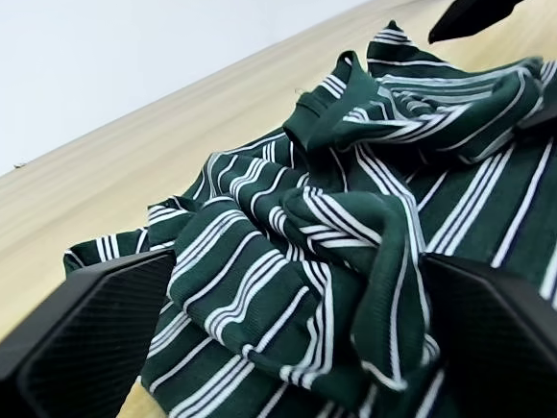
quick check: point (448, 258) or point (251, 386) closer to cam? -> Point (448, 258).
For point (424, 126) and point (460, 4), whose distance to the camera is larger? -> Point (460, 4).
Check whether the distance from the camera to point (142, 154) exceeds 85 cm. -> No.
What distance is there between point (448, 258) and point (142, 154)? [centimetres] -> 41.1 cm.
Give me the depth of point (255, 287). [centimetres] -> 11.7 cm.
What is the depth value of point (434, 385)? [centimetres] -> 7.8 cm.
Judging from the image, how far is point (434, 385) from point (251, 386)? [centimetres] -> 5.8 cm.
